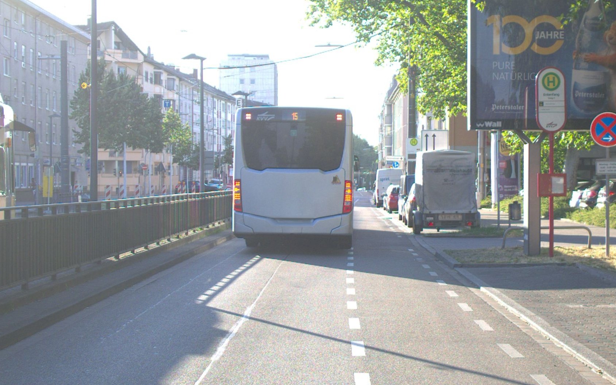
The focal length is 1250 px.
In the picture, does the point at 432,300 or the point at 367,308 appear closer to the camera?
the point at 367,308

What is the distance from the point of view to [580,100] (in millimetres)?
24611

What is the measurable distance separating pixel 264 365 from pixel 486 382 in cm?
198

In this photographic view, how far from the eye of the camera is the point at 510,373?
33.1 feet

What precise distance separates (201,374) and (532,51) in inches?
637

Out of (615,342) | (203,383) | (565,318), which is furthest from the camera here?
(565,318)

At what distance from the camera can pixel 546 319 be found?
14.0 meters

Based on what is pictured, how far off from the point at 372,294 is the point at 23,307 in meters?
5.74

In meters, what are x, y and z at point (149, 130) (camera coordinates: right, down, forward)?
(-10.04, -3.91, 79.03)

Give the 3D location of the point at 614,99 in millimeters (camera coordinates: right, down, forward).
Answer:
(6035, -1811, 24543)

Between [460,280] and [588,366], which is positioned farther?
[460,280]

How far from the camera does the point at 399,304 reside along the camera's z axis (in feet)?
52.1

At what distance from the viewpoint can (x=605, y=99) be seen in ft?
80.6

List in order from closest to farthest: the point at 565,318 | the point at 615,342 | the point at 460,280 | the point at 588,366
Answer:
1. the point at 588,366
2. the point at 615,342
3. the point at 565,318
4. the point at 460,280

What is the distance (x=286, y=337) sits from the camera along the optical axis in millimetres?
12308

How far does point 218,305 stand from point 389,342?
12.5 feet

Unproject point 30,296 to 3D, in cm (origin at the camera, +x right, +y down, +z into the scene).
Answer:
(-304, 113, 1368)

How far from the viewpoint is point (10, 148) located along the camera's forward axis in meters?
22.9

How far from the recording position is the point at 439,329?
1318cm

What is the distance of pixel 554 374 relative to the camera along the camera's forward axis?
33.3 feet

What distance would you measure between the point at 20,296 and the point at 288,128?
12547 mm

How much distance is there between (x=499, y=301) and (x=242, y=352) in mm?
6245
